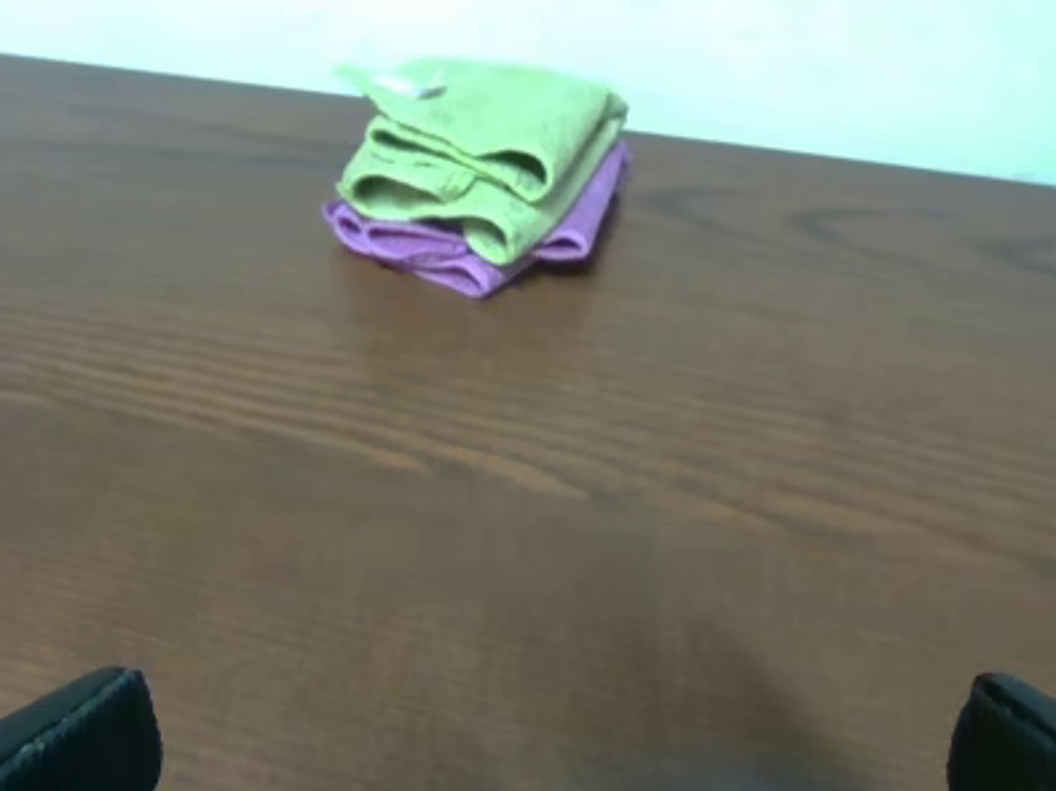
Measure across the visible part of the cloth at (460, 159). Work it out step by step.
Real size ~ 11.7 cm
Opposite edges: (359, 147), (591, 175)
Size in pixels = sqrt((591 - 359)**2 + (175 - 147)**2) = 234 px
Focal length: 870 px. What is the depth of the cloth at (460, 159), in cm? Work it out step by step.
Distance from the camera = focal length * real size / size in pixels = 870 * 11.7 / 234 = 43.5 cm
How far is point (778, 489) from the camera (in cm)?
34.1
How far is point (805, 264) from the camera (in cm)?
47.3
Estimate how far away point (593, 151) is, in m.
0.463
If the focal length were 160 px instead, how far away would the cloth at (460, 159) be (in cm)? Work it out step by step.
Distance from the camera = focal length * real size / size in pixels = 160 * 11.7 / 234 = 8.0 cm
